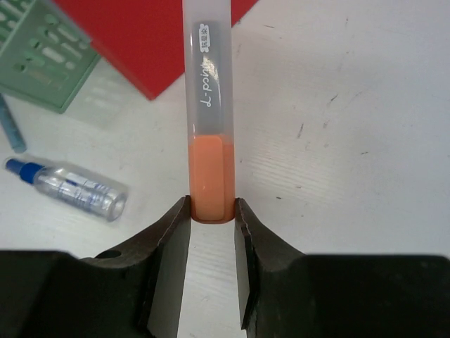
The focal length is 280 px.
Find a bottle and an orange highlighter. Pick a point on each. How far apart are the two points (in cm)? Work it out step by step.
Bottle: at (91, 196), depth ≈ 26.6 cm
Orange highlighter: at (207, 20), depth ≈ 12.8 cm
Difference in the image plane ≈ 15.3 cm
Depth difference = 26.6 - 12.8 = 13.8 cm
Straight-line distance = √(difference in the image plane² + depth difference²) = √(15.3² + 13.8²) = 20.6 cm
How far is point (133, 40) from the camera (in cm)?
22.4
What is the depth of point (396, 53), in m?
0.263
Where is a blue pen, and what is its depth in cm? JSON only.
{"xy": [10, 127], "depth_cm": 30.0}
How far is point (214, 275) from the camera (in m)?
0.272
